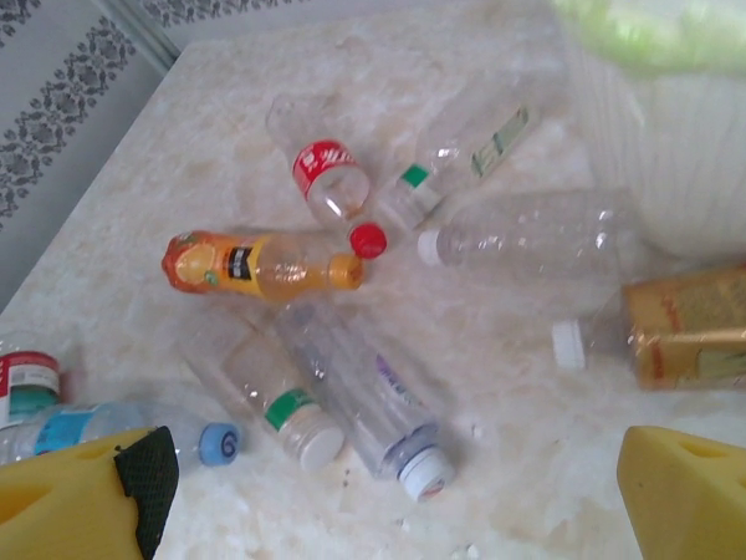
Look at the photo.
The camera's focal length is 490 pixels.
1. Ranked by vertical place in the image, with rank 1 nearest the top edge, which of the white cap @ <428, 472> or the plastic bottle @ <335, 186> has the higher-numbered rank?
The white cap
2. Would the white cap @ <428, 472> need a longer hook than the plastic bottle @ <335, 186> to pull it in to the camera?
No
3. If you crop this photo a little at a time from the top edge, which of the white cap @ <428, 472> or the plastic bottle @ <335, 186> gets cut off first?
The plastic bottle
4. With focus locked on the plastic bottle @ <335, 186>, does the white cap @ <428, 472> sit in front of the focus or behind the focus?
In front of the focus
